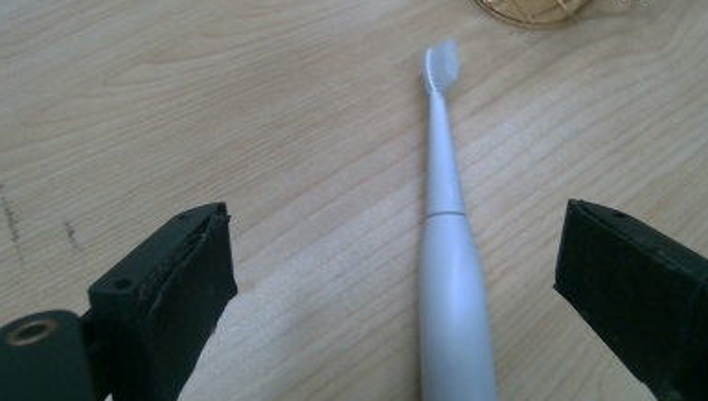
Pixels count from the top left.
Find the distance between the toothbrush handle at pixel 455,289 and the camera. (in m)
0.144 m

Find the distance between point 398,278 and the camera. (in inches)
6.4 in

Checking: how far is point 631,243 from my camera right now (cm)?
7.5 cm

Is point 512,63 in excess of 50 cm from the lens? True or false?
false

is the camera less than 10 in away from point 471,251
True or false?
true

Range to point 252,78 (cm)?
19.5 cm

